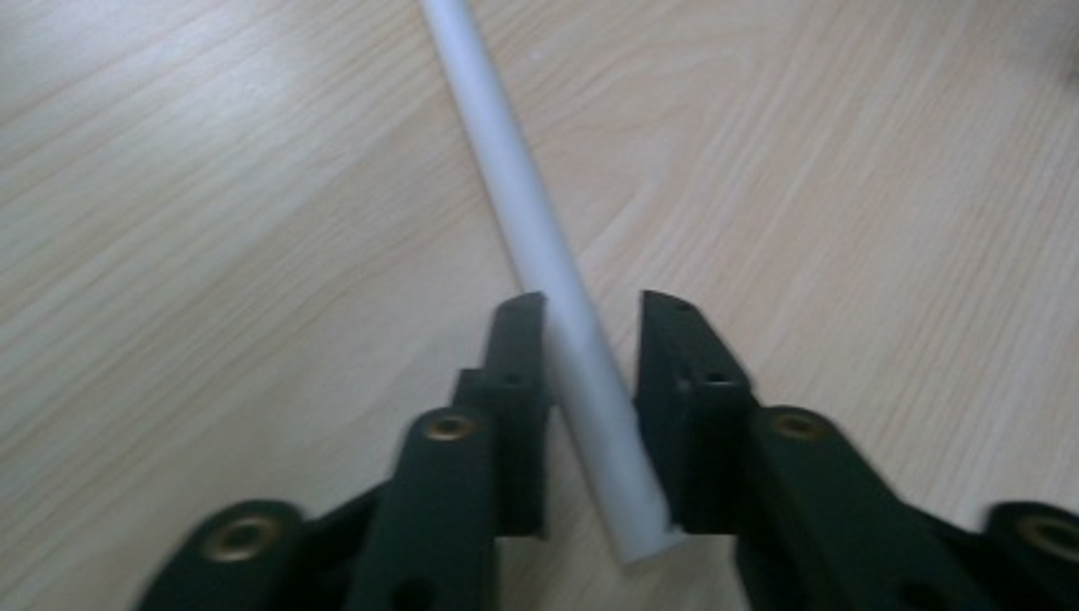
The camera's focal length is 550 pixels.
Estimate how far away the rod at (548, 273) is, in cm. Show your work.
Real size ≈ 1.3 cm
Edge pixels: (519, 285), (574, 264)
Size in pixels = √((574 − 519)² + (285 − 264)²) = 59 px
Distance = focal length × real size ÷ size in pixels = 550 × 1.3 ÷ 59 = 12.1 cm
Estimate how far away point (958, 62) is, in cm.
15.7
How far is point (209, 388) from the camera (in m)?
0.11
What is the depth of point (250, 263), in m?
0.13
